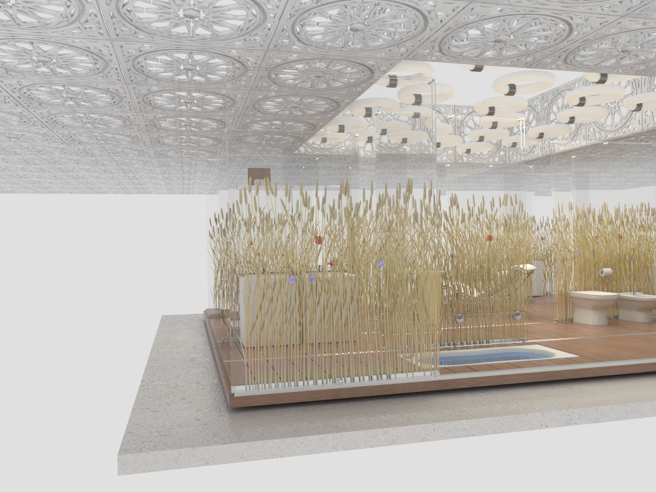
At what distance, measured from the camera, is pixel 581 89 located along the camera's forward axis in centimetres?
719

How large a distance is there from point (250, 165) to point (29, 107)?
350 centimetres

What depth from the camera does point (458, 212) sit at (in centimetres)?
637

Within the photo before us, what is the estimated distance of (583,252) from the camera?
823 cm

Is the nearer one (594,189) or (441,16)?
(441,16)

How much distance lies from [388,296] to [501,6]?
2383 millimetres

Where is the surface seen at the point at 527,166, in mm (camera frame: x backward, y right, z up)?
(-10837, 3806, 1521)

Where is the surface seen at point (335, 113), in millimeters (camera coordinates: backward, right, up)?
(-4731, 61, 1107)

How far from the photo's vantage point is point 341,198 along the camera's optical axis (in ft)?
15.6

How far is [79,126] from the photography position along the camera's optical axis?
7.55m

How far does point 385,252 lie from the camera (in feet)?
15.9

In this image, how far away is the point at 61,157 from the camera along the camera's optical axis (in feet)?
33.3

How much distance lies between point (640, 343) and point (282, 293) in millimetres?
4316

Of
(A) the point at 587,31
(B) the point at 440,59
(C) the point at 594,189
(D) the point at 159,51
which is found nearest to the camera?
(A) the point at 587,31

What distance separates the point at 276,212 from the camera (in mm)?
4606

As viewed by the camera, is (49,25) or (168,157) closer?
(49,25)

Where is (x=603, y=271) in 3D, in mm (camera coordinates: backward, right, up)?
(-8206, 3974, -366)

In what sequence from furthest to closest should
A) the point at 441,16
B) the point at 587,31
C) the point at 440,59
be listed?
the point at 440,59 > the point at 587,31 > the point at 441,16

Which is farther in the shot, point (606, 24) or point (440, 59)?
point (440, 59)

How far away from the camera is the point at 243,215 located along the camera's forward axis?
4.54m

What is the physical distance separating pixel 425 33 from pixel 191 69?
7.06ft

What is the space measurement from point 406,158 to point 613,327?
4492mm

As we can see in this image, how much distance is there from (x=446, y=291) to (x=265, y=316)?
2.53 metres
